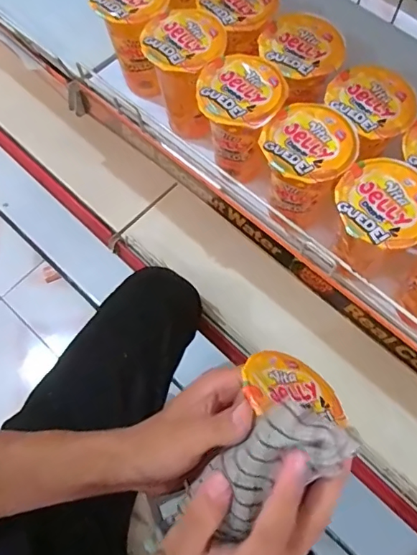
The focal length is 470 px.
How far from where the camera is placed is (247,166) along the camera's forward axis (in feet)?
1.434

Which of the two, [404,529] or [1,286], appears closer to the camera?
[404,529]

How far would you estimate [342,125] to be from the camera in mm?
349

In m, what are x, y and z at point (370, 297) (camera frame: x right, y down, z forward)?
(0.140, 0.017, 0.402)

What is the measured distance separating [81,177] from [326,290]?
24.94 inches

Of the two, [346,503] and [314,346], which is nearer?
[314,346]

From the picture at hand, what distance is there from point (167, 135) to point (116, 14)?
0.380 ft

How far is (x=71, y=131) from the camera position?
89.9cm

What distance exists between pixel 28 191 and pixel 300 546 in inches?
43.67

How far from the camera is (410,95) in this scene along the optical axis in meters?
0.359

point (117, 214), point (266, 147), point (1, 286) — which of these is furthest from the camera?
point (1, 286)

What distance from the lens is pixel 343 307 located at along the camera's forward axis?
16.88 inches

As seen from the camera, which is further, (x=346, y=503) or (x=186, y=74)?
(x=346, y=503)

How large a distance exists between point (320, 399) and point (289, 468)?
0.058m

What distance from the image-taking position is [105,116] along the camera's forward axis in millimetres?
514

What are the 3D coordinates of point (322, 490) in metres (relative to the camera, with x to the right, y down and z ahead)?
(0.069, 0.128, 0.292)

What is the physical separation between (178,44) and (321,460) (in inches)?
13.03

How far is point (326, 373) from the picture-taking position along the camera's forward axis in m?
0.786

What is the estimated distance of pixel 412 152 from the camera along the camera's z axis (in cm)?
33.9

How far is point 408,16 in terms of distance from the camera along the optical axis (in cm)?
56.0

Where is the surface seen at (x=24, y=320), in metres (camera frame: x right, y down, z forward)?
(-0.468, 0.106, 1.236)

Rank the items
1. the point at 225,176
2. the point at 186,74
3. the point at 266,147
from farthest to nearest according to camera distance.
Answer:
1. the point at 225,176
2. the point at 186,74
3. the point at 266,147

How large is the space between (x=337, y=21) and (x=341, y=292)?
0.392 meters
